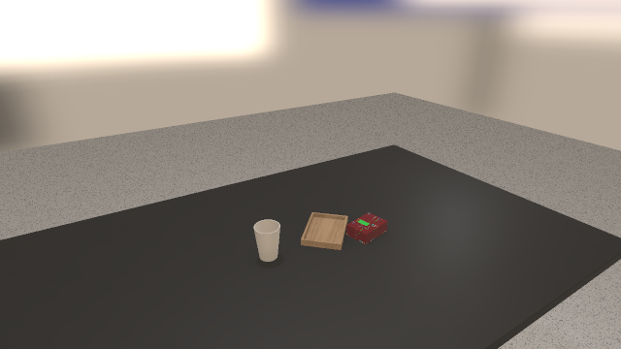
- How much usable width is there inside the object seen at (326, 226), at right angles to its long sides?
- 10.4 centimeters
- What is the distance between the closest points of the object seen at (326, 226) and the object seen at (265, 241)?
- 7.4 centimeters
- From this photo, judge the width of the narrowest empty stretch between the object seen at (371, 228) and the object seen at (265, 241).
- 21.7 centimeters
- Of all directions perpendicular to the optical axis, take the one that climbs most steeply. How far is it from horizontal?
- 66°
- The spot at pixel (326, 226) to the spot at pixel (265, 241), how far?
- 25.0 centimeters
